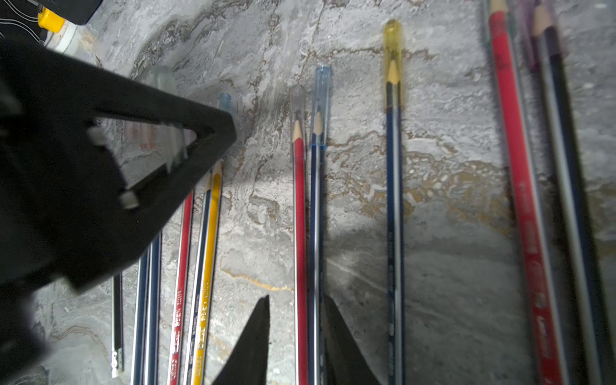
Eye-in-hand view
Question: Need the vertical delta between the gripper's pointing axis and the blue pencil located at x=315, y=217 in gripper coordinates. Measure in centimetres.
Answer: 1.9 cm up

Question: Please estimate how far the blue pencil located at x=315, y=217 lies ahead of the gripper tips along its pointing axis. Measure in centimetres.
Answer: 4.2 cm

